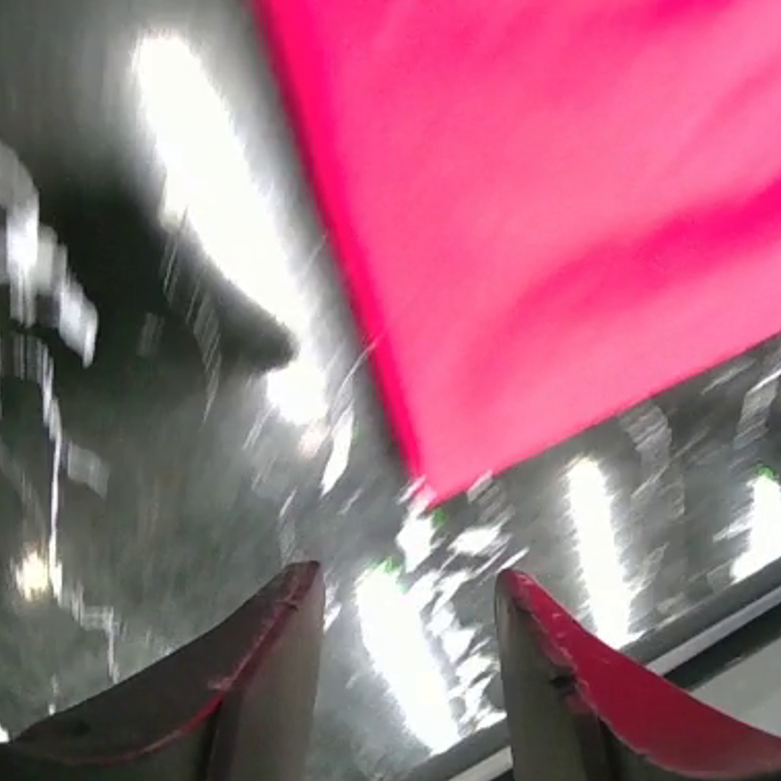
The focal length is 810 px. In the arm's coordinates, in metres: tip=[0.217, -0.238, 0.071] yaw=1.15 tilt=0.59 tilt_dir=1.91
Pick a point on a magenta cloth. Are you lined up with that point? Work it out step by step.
Magenta cloth: at (592, 184)
Where the gripper would land: (298, 449)
Offset right in the image ≈ 0.066 m
Offset up in the image ≈ 0.063 m
Image right, in the arm's axes = (cos(yaw), sin(yaw)) = (cos(1.15), sin(1.15)) = (0.408, 0.913)
Image up, in the arm's axes = (-sin(yaw), cos(yaw)) = (-0.913, 0.408)
Move = offset right · image right + offset up · image up = 0.066 · (0.408, 0.913) + 0.063 · (-0.913, 0.408) = (-0.031, 0.086) m
New position = tip + move = (0.217, -0.238) + (-0.031, 0.086) = (0.186, -0.152) m
Distance to move = √((-0.031)² + 0.086²) = 0.091 m
Lined up (within 0.02 m)? 0.091 ≥ 0.02, so no
